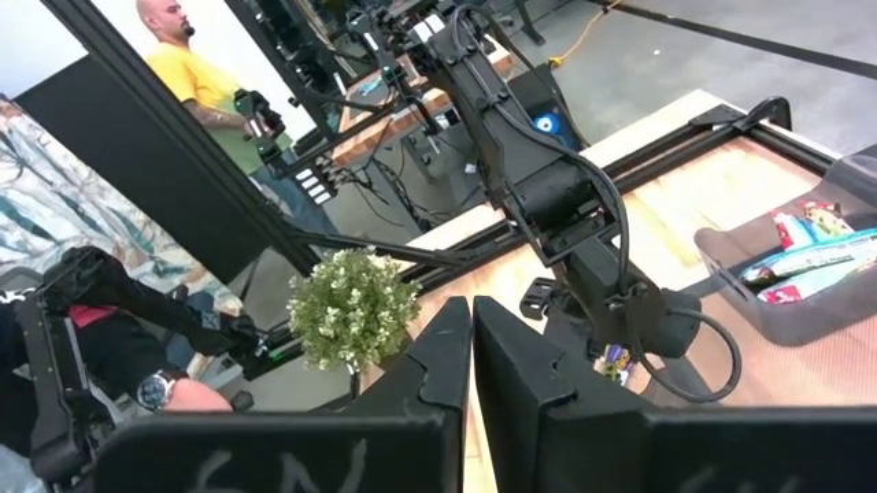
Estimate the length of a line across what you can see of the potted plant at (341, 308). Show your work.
Actual size ≈ 17.8 cm
Opposite edges: (289, 306), (417, 313)
Apparent size = √((417 - 289)² + (313 - 306)²) = 128 px
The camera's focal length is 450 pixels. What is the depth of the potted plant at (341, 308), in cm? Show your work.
Depth = focal length · actual size / apparent size = 450 · 17.8 / 128 = 62.6 cm
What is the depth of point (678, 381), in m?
0.480
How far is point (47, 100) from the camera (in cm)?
258.7
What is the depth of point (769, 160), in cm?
63.6
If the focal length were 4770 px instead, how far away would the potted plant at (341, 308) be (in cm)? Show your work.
Depth = focal length · actual size / apparent size = 4770 · 17.8 / 128 = 663.3 cm
